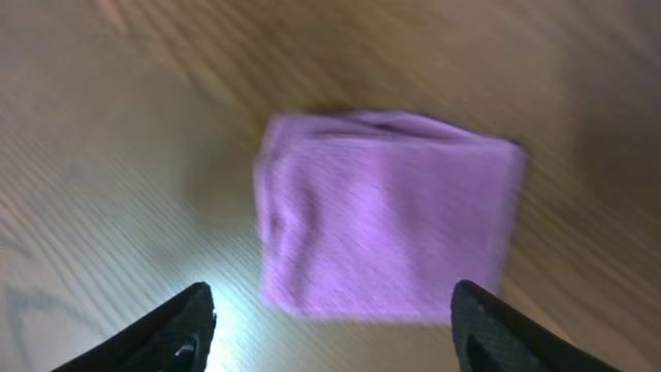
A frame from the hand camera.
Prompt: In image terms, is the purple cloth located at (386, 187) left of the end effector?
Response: No

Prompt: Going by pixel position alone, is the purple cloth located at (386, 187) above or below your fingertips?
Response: Above

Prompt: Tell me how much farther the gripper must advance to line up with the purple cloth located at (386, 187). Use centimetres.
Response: 11.0

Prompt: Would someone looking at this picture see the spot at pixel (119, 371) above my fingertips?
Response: No

